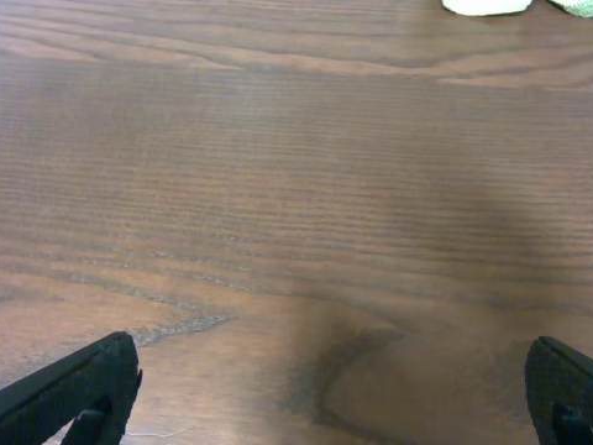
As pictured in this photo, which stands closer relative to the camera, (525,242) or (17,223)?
(525,242)

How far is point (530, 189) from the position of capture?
0.223 meters

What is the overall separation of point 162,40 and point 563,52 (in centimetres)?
30.4

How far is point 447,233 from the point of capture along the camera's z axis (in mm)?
212

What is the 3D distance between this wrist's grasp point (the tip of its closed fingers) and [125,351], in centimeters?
4.6

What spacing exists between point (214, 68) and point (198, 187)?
0.105 metres

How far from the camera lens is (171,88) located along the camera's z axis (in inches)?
11.14

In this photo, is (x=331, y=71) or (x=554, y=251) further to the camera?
(x=331, y=71)

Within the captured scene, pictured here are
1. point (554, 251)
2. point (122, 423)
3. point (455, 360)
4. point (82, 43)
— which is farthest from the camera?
point (82, 43)

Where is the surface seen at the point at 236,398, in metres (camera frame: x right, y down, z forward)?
(-0.026, 0.077, 0.178)

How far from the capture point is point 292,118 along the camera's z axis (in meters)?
0.262

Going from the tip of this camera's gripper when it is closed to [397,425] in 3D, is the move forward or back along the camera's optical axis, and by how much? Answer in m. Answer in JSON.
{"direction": "forward", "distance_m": 0.073}

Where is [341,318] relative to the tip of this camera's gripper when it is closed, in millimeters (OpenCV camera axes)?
(15, 12, 98)

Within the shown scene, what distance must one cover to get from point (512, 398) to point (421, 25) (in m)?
0.271

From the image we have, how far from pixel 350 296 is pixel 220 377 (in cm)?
7.1

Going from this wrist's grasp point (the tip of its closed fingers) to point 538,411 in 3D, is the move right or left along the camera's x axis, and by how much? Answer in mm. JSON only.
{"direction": "right", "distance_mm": 47}

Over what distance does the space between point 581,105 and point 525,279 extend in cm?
14.5

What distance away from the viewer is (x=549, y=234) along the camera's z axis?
20.8 cm

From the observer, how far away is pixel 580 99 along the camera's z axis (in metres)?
0.258

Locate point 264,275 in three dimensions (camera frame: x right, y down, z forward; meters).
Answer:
(-0.015, 0.027, 0.207)

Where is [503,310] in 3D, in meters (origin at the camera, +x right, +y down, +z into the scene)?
(0.102, 0.043, 0.189)

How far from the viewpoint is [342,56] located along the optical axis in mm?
292

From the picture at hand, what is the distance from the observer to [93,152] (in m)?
0.256

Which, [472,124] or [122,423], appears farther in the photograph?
[472,124]

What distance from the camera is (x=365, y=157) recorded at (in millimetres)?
242

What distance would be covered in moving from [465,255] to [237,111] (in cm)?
16.8

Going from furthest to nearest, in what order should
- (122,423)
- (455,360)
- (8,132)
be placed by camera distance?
(8,132), (455,360), (122,423)
